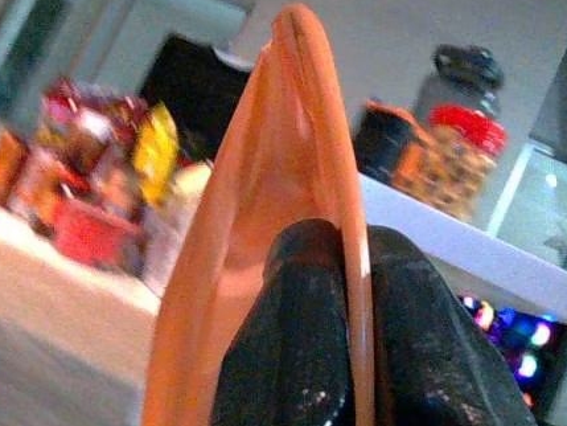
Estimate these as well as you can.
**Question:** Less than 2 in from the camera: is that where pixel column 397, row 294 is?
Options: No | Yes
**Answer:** No

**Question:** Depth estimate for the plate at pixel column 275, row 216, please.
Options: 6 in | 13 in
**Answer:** 6 in

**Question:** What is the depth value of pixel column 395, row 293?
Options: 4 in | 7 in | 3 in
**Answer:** 3 in

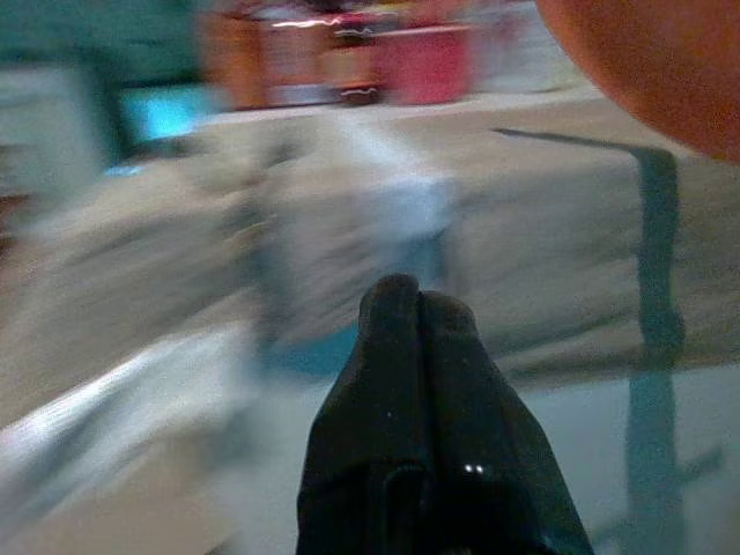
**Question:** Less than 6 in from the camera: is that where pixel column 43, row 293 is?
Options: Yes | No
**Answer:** No

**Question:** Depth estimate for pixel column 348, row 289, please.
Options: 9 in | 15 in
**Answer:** 9 in

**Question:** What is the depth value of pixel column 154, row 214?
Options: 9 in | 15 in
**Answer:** 9 in

